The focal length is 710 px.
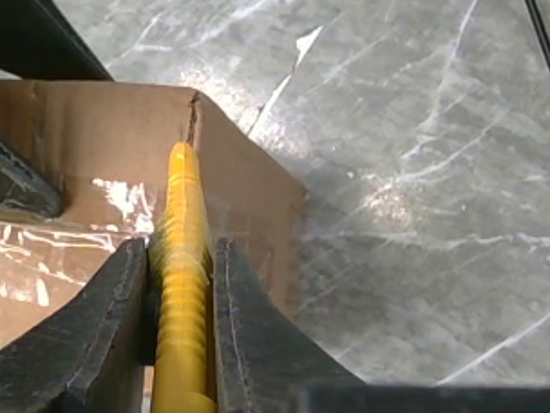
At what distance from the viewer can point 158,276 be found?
134 mm

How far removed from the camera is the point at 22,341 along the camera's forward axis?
0.090 m

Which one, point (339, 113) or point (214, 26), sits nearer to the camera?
point (339, 113)

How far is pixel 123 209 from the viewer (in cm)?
23.1

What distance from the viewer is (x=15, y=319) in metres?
0.234

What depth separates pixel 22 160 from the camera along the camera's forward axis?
0.223 metres

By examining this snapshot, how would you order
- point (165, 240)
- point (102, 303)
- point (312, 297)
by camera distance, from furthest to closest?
point (312, 297), point (165, 240), point (102, 303)

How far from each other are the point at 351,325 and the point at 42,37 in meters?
0.249

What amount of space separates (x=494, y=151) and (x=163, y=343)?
1.101 feet

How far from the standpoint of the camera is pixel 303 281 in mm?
432

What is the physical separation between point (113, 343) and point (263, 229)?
0.253 meters

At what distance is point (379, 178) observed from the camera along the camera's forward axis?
1.406ft

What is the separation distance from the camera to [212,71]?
1.540 ft

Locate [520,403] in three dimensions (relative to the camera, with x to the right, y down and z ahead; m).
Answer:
(0.012, 0.009, 0.035)

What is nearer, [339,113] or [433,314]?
[433,314]

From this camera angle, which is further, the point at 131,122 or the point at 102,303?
the point at 131,122

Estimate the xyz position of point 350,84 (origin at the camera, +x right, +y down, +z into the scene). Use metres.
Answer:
(0.045, -0.075, 0.442)

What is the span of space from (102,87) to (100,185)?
0.111ft

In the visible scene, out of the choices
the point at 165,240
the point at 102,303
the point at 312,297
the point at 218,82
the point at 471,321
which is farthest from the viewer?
the point at 218,82

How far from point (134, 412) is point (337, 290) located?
0.321 m

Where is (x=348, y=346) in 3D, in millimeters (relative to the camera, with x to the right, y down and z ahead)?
(41, 80, 420)

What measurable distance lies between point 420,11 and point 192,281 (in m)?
0.350

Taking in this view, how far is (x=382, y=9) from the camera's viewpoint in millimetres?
443
